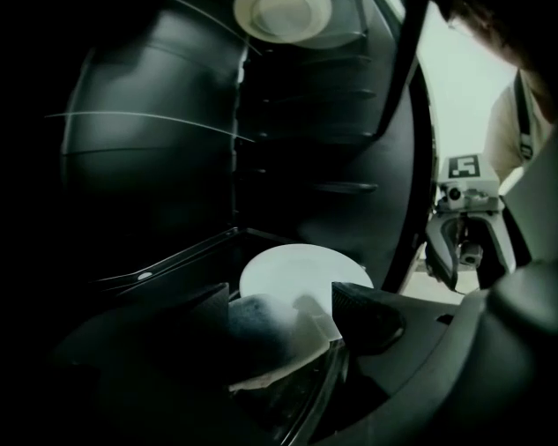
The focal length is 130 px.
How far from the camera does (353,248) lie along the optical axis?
0.638 feet

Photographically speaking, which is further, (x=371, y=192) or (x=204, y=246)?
(x=204, y=246)

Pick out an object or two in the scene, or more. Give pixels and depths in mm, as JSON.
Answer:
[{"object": "shelf", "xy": [159, 263], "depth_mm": 167}]

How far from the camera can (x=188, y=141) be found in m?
0.172

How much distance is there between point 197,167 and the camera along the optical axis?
0.649 feet

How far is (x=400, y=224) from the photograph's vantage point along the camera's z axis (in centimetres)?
15.0

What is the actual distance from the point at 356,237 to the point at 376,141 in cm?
14.3

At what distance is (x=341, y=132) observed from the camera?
157mm

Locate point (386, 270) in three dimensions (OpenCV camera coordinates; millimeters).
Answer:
(173, 77, 174)

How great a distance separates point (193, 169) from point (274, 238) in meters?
0.192

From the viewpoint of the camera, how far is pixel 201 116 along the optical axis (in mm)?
173

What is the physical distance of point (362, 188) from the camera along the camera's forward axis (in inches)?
6.48

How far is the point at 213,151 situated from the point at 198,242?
0.566 ft

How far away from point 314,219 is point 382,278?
155 mm

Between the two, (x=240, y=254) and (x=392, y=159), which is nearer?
(x=392, y=159)

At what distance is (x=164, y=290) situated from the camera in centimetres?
13.3

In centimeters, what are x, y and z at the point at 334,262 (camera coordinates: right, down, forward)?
(7.9, 5.6, 17.7)

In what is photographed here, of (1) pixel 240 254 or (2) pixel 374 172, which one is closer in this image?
(2) pixel 374 172
